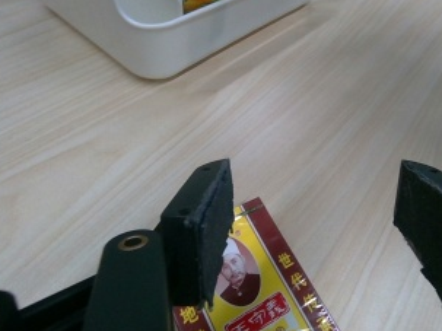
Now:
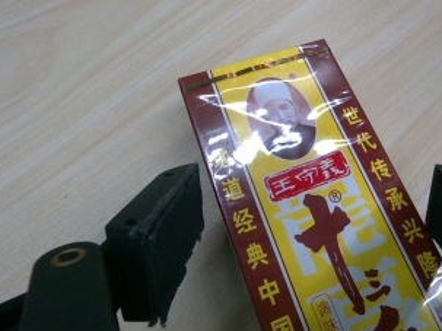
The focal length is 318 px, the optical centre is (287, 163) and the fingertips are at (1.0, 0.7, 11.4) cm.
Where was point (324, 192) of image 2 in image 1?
[271, 330]
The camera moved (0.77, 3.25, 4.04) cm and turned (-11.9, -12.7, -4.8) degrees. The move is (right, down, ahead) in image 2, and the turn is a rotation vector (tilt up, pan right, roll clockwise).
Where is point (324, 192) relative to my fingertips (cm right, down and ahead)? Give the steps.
Same point in image 1: (271, 330)
Lens distortion: small
Without the rotation = (271, 330) rotated by (11.9, 12.7, 4.8) degrees = (330, 255)
Disparity in y = 255 - 192 = 63 px
Pixels from centre = 255 - 163 = 92 px
Depth = (focal length · move down - pixels from centre · move ahead) / disparity = (318 · 3.25 - 92 · 4.04) / 63 = (1033.5 - 371.68) / 63 = 661.82 / 63 = 10.5 cm
Right of the camera = (x - centre x) · depth / focal length = (324 - 287) · 10.5 / 318 = 1.2 cm
Down from the camera = (y - centre y) · depth / focal length = (192 - 163) · 10.5 / 318 = 1.0 cm
From the fingertips = (right, down, depth) - fingertips = (1.2, 1.0, 10.5) - (1.0, 0.7, 11.4) = (0.2, 0.3, -0.9) cm
Between the fingers? yes
